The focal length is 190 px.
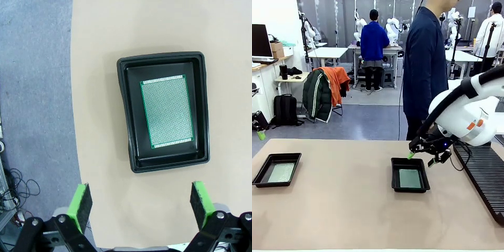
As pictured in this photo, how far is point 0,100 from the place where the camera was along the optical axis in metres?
1.220

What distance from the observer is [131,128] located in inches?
12.00

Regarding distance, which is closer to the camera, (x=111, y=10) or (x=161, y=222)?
(x=111, y=10)

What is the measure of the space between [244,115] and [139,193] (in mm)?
260

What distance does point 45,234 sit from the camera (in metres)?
0.088

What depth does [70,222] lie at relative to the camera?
0.314 ft

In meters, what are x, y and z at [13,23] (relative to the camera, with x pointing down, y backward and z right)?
(-0.767, -1.098, -0.864)

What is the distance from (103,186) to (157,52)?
0.880 ft

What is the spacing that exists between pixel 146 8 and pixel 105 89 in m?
0.161

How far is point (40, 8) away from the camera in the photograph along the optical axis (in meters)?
1.074

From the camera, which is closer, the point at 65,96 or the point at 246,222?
the point at 246,222

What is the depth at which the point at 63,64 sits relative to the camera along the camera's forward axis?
115.2cm

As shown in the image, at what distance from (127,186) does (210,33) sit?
330mm

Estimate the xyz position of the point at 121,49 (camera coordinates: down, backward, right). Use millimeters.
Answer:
(-130, -305, -8)

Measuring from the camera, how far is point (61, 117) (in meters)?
1.224

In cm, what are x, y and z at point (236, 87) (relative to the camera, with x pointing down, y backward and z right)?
(-7.3, -31.0, 20.6)

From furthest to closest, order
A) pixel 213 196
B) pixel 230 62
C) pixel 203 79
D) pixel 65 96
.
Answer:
pixel 65 96 → pixel 213 196 → pixel 230 62 → pixel 203 79

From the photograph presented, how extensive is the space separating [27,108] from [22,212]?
37.90 inches

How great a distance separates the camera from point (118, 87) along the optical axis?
31.8cm

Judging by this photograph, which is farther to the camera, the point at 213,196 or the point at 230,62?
the point at 213,196

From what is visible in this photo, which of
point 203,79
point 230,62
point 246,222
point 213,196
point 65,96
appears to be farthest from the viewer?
point 65,96

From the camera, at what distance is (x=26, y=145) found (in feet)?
4.204

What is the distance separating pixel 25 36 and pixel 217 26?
130.6cm
